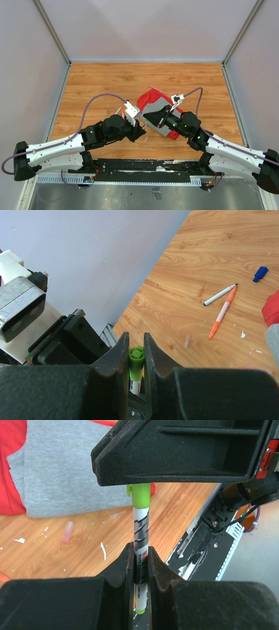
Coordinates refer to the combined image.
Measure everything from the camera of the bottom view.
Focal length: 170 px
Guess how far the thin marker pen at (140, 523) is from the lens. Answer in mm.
That's 106 mm.
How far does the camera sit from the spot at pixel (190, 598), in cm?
3.2 cm or so.
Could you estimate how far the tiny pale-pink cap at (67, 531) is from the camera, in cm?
It's roughly 30.1 cm from the lens.
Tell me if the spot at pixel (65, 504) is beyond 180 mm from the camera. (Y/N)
Y
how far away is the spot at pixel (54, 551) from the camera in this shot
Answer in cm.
Estimated at 29.2 cm.
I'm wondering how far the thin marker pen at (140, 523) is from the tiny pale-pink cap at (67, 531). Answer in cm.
That's roughly 23.6 cm.
